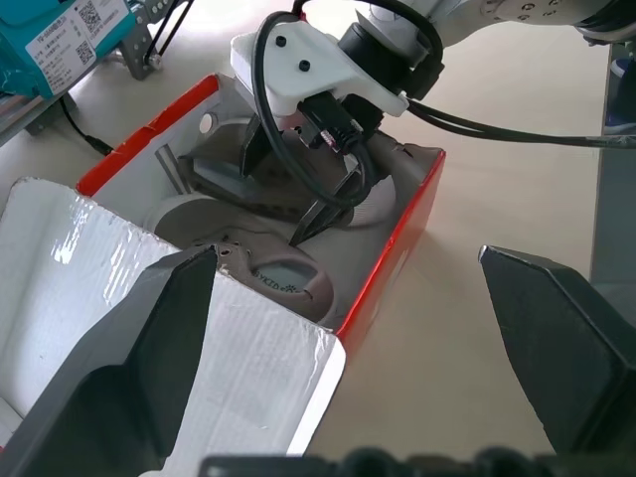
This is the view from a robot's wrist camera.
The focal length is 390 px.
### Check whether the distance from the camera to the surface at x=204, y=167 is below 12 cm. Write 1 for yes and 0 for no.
0

